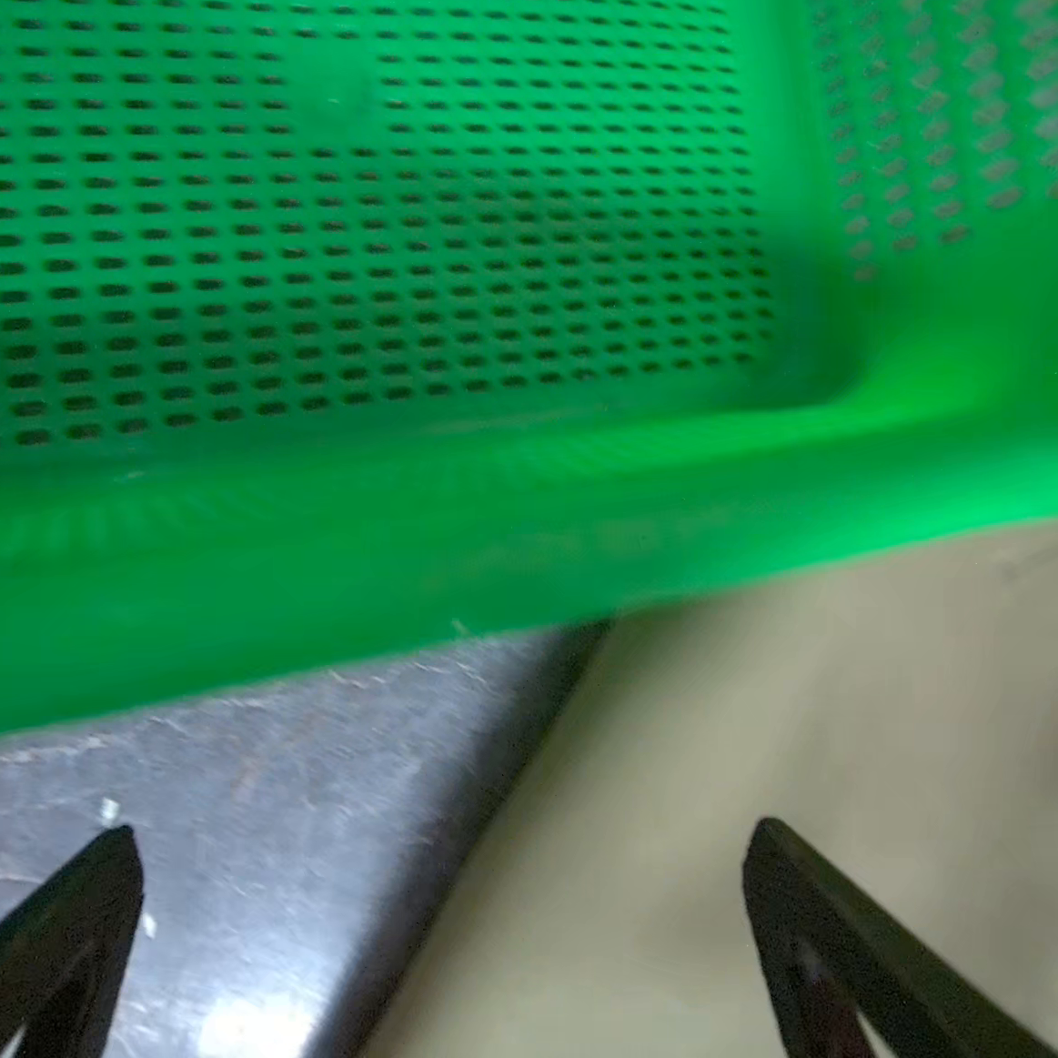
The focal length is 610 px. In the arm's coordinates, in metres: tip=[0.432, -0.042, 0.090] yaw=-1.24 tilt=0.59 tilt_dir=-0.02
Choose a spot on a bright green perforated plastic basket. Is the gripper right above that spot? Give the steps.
Bright green perforated plastic basket: at (185, 327)
Spot straight below the gripper: (370, 727)
Gap right in the image ≈ -0.052 m
Gap up in the image ≈ 0.102 m
Image right, in the arm's axes = (cos(yaw), sin(yaw)) = (cos(-1.24), sin(-1.24)) = (0.325, -0.946)
Image up, in the arm's axes = (-sin(yaw), cos(yaw)) = (0.946, 0.325)
Move = gap right * image right + gap up * image up = -0.052 * (0.325, -0.946) + 0.102 * (0.946, 0.325) = (0.080, 0.082) m
New position = tip + move = (0.432, -0.042) + (0.080, 0.082) = (0.512, 0.040) m
Distance to move = sqrt(0.080^2 + 0.082^2) = 0.115 m
Lined up (within 0.02 m)? 0.115 >= 0.02, so no
